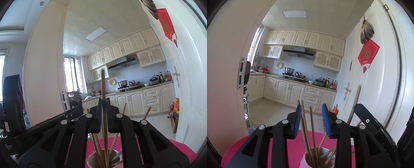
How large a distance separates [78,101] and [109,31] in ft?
5.935

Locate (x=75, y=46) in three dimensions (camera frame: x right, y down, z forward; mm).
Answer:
(-842, -1019, 2152)

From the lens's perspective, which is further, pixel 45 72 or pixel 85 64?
pixel 85 64

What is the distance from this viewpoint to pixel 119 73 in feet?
8.697

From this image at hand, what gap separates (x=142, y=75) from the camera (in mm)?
2182

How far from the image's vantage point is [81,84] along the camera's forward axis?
278.9cm

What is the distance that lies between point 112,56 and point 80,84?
1.484 meters

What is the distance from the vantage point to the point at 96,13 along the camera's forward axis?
1113 mm

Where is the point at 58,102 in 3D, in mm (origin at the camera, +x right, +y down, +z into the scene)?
(-278, 137, 417)

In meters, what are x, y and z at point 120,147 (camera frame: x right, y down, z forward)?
(0.072, 0.291, 0.251)

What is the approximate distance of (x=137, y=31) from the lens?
6.016 ft

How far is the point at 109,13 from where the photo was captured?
1.166 m

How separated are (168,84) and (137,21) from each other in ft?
5.391

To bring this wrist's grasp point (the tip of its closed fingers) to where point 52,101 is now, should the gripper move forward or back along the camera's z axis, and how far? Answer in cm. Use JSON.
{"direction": "forward", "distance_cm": 26.0}

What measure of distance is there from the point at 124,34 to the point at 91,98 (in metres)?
2.039

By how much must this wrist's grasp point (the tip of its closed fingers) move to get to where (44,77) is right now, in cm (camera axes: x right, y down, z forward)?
(-35.6, -5.4, 25.1)

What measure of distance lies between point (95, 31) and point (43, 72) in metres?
1.766

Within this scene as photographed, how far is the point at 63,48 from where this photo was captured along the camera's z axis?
6.722 ft

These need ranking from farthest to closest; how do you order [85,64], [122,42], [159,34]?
[85,64]
[122,42]
[159,34]

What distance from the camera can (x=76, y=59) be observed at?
2876 millimetres

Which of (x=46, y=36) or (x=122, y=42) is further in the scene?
(x=122, y=42)

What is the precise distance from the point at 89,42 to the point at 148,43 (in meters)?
1.663

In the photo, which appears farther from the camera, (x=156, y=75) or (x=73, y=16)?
(x=156, y=75)

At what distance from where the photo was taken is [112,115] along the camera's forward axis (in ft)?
0.272

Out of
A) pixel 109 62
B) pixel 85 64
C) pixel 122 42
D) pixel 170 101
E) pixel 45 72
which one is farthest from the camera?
pixel 85 64

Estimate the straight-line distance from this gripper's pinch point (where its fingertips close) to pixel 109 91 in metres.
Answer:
2.848

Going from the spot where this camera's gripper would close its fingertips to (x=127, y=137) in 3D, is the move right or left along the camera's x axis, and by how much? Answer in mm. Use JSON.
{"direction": "right", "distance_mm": 18}
